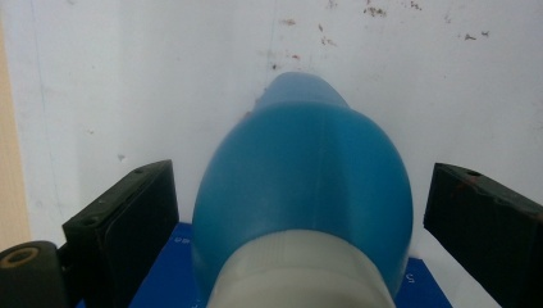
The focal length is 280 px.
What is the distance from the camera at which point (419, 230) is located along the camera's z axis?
251mm

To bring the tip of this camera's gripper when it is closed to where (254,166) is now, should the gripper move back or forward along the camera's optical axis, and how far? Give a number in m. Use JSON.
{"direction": "back", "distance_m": 0.034}

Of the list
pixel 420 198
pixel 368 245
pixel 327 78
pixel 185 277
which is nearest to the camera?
pixel 368 245

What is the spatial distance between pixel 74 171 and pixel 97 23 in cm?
12.1

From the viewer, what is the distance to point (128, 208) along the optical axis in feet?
0.228

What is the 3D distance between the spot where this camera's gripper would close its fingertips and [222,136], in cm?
12.4

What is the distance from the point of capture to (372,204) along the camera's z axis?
0.079 metres

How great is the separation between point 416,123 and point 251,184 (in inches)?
7.58

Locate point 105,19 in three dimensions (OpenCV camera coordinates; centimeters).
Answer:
(-12.1, -9.7, 20.0)

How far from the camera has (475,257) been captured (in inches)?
3.02

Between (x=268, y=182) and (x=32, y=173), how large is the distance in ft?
0.840

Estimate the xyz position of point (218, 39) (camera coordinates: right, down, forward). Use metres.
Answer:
(-0.039, -0.085, 0.204)

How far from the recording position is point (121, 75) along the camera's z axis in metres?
0.211

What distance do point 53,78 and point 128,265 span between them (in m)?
0.212

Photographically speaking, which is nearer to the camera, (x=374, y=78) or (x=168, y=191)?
(x=168, y=191)

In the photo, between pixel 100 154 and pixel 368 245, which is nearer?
pixel 368 245

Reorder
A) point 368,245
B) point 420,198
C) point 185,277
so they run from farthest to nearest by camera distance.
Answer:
point 420,198 → point 185,277 → point 368,245

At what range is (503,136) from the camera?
0.740 ft

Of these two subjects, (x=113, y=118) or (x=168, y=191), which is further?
(x=113, y=118)

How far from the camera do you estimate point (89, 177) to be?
0.235 metres

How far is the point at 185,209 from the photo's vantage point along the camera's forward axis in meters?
0.244

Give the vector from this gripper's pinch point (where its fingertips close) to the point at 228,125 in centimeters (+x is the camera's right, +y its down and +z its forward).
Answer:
(-4.4, -3.1, 10.9)

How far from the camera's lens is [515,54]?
0.206 m

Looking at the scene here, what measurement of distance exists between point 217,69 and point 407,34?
0.144m

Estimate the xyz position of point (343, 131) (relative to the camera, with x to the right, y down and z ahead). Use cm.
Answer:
(2.2, -0.7, 8.4)

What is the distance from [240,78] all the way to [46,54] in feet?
0.477

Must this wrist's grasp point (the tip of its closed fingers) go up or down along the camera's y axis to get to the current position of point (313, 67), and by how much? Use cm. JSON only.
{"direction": "up", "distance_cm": 7.3}
